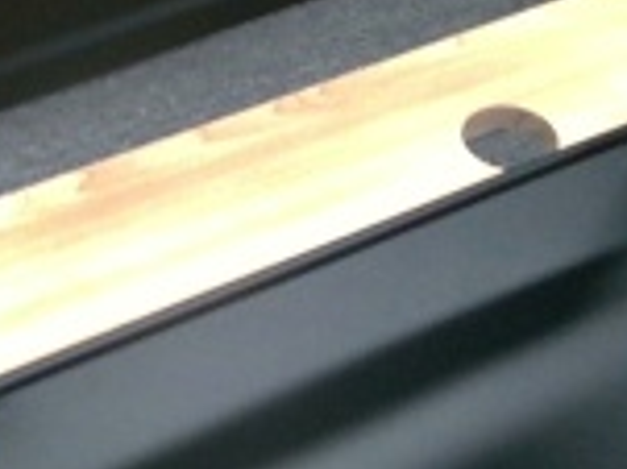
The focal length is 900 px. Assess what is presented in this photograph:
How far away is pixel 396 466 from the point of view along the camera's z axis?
36.8 cm

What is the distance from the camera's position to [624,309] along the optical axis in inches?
16.64

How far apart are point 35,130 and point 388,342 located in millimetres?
1172

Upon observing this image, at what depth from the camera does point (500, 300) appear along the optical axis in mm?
420

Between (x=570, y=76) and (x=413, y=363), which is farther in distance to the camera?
(x=570, y=76)

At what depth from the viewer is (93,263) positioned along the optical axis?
420 mm

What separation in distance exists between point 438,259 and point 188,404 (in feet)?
0.447

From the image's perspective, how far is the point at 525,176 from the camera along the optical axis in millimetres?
469

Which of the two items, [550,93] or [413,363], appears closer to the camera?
[413,363]

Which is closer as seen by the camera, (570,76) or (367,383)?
(367,383)

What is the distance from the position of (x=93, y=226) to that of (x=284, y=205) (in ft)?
0.311

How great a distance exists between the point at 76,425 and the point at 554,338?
20.7cm

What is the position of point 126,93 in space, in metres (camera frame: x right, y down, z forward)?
(-0.322, -0.242, 1.512)

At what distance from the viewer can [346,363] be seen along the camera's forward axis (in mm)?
396

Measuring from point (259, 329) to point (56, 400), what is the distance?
0.309ft

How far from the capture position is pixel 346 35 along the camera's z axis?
5.371ft

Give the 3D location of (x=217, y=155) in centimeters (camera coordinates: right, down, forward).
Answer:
(-5.1, -4.1, 46.7)

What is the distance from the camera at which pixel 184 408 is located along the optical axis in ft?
1.235

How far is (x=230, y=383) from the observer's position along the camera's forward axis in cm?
38.6

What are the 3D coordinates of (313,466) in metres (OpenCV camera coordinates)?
(-0.002, 0.092, 0.365)

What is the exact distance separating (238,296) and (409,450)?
0.101m
